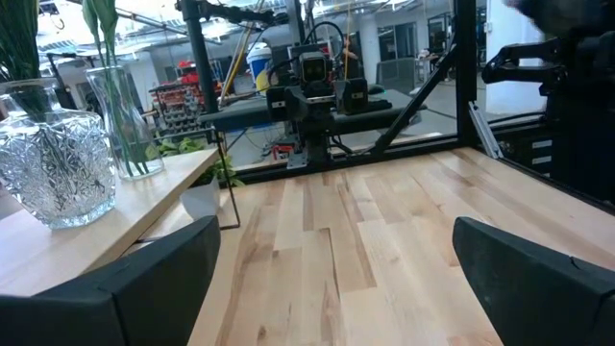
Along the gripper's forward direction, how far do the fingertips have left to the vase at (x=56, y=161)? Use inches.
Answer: 5.9 inches.
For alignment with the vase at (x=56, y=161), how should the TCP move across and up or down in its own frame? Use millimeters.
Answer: Left: 224 millimeters, then down: 22 millimeters.
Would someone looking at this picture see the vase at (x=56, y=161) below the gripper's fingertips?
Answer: No.
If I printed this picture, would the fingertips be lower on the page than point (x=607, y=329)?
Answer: No.
